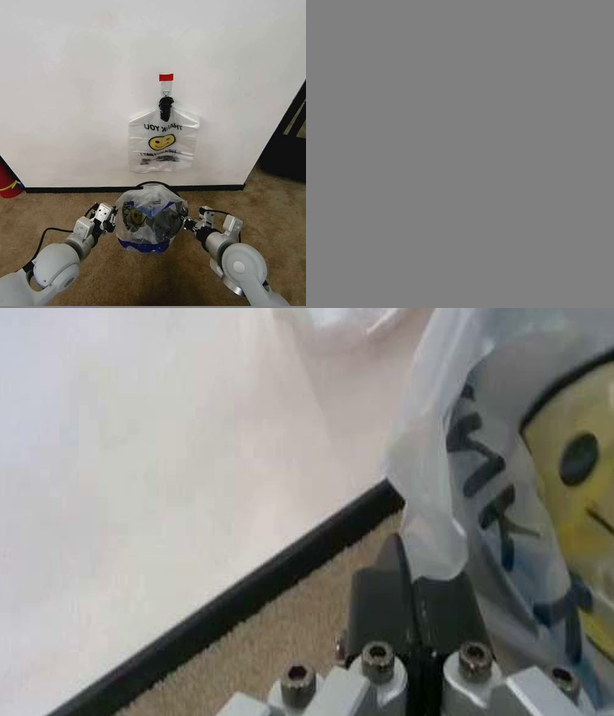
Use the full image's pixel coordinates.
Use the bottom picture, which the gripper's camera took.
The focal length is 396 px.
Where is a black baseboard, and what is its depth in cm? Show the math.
Position in the image: (224, 616)
Edge pixels: (174, 627), (194, 655)
Apparent size = √((194 − 174)² + (655 − 627)²) = 34 px
Real size ≈ 4.0 cm
Depth = focal length × real size ÷ apparent size = 396 × 4.0 ÷ 34 = 46.6 cm
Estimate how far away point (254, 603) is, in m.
0.500
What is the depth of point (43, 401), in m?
0.292
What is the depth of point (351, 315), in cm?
32.4
